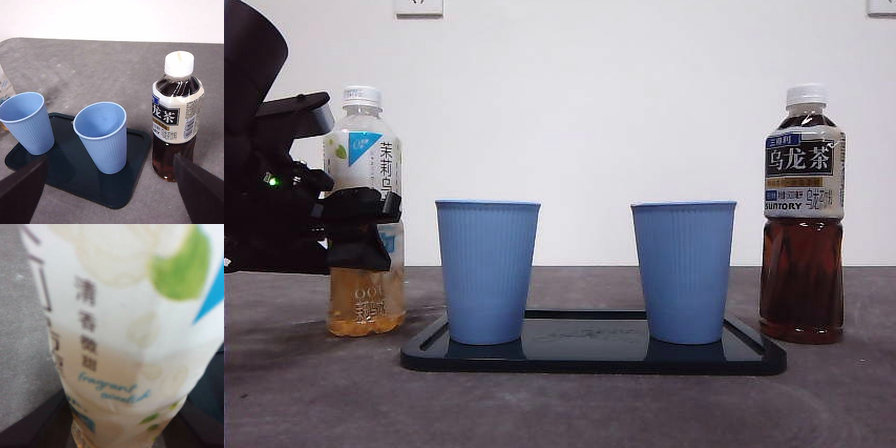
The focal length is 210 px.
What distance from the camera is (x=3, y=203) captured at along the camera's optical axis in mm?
80

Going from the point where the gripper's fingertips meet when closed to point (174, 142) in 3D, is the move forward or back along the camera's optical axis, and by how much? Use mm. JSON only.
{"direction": "forward", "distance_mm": 152}

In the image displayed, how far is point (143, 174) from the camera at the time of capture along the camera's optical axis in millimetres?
360

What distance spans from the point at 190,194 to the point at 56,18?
2.785ft

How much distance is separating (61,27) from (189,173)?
84.7 cm

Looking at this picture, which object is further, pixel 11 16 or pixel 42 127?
pixel 11 16

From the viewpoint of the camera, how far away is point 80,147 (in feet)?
1.383

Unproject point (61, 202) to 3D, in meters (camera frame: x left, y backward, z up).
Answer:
(0.081, -0.343, -0.148)

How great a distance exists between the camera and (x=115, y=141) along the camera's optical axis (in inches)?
12.02

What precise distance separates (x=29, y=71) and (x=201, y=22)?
0.561 meters

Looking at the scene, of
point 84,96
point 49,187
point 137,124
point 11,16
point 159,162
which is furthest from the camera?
point 11,16

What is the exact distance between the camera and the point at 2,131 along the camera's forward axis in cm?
49.5

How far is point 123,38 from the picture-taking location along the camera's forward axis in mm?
760

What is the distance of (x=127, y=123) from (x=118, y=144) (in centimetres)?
14.3

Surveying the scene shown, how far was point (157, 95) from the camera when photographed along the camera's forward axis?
0.803ft

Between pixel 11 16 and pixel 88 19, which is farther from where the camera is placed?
pixel 11 16

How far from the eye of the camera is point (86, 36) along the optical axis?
0.814 meters

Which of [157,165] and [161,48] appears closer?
[157,165]

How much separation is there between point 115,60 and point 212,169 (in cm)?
43.9

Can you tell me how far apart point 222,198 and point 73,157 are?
13.85 inches

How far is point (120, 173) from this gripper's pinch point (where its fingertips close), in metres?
0.253

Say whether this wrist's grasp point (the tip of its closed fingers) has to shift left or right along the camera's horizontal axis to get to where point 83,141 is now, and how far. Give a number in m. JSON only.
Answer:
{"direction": "left", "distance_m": 0.043}

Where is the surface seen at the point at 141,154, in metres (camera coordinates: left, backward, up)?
(-0.054, -0.385, -0.077)

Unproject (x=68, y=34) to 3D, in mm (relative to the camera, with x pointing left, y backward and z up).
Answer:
(171, -837, 309)

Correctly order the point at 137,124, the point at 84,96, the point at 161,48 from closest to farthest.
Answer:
the point at 137,124 → the point at 84,96 → the point at 161,48

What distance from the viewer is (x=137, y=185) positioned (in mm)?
346

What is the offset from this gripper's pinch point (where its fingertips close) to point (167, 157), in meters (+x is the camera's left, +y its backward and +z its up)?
(-0.079, -0.181, -0.037)
